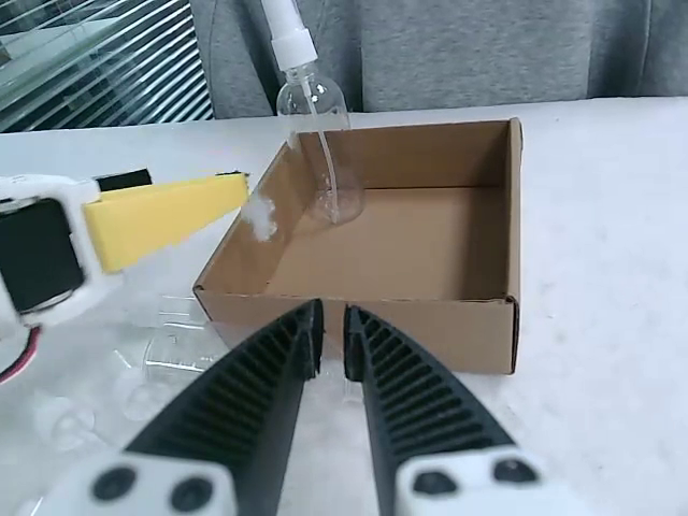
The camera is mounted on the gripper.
Tell me the distance from the viewpoint to the bottle at pixel [317, 139].
A) 18 centimetres
B) 34 centimetres
Answer: B) 34 centimetres
Tell me the distance from the viewpoint to the surface at [558, 445].
A) 22 centimetres
B) 35 centimetres
Answer: A) 22 centimetres
Tell me the distance from the viewpoint to the surface at [74, 228].
A) 10 centimetres
B) 16 centimetres
C) 7 centimetres
D) 5 centimetres
Answer: B) 16 centimetres
Tell me the distance from the viewpoint to the surface at [307, 110].
A) 32 centimetres
B) 15 centimetres
C) 68 centimetres
D) 7 centimetres
Answer: A) 32 centimetres
